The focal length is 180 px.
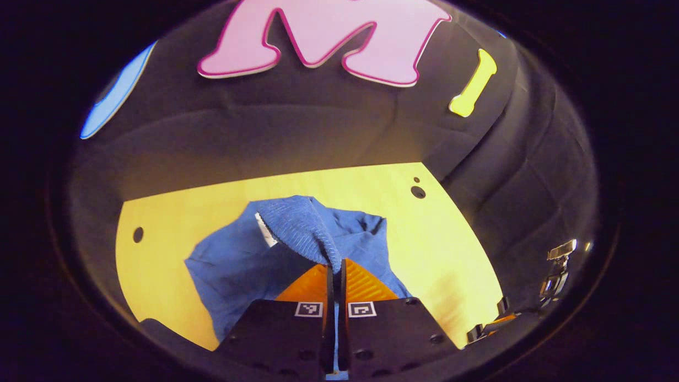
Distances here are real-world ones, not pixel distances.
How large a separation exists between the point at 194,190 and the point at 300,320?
1.344 feet

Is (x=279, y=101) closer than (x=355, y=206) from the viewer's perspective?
Yes

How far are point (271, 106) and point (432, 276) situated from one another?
49.2cm

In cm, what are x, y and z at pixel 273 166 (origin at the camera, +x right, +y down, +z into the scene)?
(-14.4, -6.2, 36.1)

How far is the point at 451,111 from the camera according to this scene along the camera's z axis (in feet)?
1.118

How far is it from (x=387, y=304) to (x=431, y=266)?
35.5 cm

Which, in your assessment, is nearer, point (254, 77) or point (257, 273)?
point (254, 77)

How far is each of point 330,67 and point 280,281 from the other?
37.7 cm

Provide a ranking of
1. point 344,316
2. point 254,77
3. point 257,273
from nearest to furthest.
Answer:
point 344,316 → point 254,77 → point 257,273

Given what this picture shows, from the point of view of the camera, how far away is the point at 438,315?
0.240m

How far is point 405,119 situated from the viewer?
345 millimetres

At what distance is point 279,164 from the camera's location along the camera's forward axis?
1.198 ft

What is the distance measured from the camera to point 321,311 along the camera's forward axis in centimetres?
6.6

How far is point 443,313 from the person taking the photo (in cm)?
24.4

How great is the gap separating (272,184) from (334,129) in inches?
7.61

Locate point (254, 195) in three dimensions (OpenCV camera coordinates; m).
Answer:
(-0.180, 0.009, 0.345)

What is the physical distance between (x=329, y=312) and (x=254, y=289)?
22.2 cm

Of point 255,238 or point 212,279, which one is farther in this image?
point 255,238

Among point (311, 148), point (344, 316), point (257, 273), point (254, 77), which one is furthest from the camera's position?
point (311, 148)

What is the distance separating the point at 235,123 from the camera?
0.226 metres

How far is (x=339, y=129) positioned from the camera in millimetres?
326

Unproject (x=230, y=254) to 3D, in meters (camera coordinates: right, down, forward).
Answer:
(-0.188, 0.124, 0.244)

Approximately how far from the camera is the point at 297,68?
7.14 inches
